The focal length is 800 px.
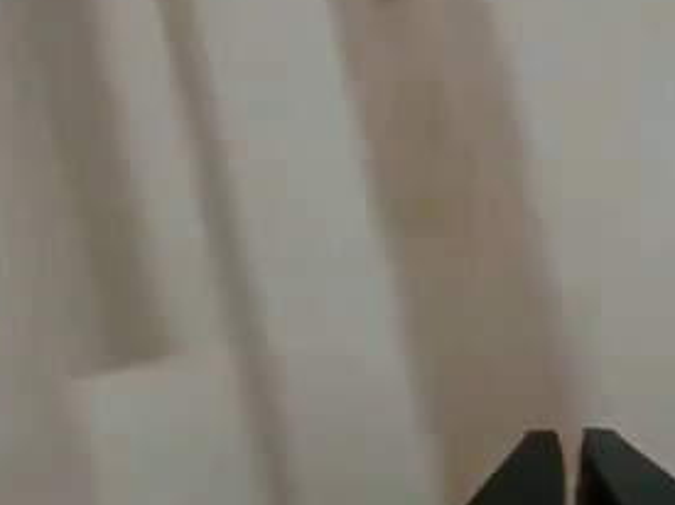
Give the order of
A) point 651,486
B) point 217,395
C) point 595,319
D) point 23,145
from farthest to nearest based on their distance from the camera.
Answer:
point 23,145 → point 217,395 → point 595,319 → point 651,486

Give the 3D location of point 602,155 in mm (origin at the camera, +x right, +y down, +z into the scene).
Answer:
(65, -24, 191)

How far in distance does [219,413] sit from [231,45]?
95 millimetres

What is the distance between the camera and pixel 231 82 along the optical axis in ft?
0.72

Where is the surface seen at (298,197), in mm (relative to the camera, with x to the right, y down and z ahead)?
(-9, -14, 210)

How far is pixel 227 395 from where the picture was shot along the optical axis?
0.677ft

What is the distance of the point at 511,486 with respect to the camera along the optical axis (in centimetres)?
8.0

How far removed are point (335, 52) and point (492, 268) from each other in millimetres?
69

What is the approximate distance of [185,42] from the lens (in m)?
0.23

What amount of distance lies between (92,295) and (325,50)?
0.286ft

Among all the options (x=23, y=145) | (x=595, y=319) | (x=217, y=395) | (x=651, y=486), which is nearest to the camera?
(x=651, y=486)

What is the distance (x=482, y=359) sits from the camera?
191mm

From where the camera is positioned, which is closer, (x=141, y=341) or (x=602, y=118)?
(x=602, y=118)

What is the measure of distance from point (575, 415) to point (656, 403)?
20mm

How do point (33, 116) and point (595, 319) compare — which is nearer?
point (595, 319)

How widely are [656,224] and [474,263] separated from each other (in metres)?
0.05

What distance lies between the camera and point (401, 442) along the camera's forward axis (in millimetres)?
193

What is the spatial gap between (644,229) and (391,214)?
63mm

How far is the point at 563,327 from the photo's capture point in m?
0.19

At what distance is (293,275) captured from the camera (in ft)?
0.68

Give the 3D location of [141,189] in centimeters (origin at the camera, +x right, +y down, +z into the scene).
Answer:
(-4.9, -1.5, 22.2)

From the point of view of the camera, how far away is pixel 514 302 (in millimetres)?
191

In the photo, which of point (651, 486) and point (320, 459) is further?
point (320, 459)
